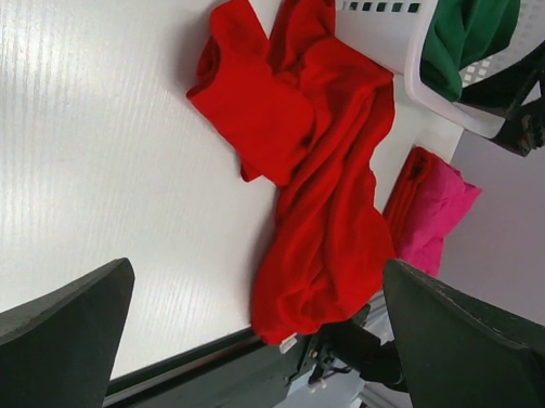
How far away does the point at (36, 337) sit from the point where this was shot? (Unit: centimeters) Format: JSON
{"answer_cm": 8.4}
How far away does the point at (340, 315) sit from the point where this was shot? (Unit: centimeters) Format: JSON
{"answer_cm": 46.3}
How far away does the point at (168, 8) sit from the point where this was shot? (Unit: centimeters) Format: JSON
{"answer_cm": 24.7}
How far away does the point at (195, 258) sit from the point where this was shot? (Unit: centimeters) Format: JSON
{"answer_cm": 35.0}
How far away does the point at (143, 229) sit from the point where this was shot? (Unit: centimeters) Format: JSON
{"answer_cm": 29.6}
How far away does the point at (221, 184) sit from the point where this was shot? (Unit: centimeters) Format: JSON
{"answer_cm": 34.0}
